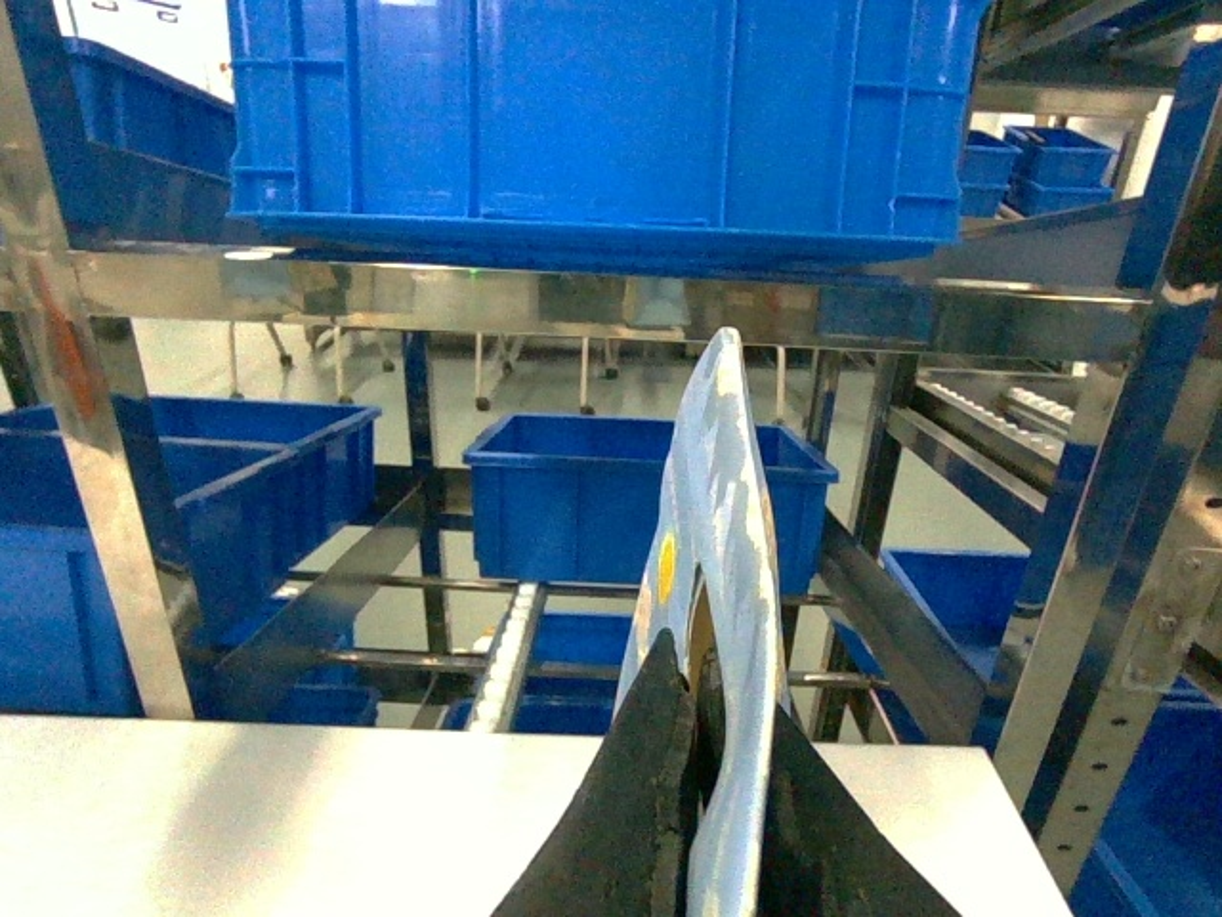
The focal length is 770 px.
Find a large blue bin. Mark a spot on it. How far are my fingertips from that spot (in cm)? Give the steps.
Where the fingertips would meet: pixel (695, 645), depth: about 10.1 cm
Large blue bin: pixel (684, 138), depth: about 39.1 cm
Forward = object depth - fingertip depth = 39.1 - 10.1 = 29.0 cm
Right of the fingertips: about 2.0 cm
Down from the fingertips: about -19.4 cm
Distance = sqrt(forward^2 + right^2 + down^2) = sqrt(29.0^2 + 2.0^2 + (-19.4)^2) = 34.9 cm
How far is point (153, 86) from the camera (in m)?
0.745
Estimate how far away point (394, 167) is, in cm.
39.9
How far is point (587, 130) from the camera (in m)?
0.392
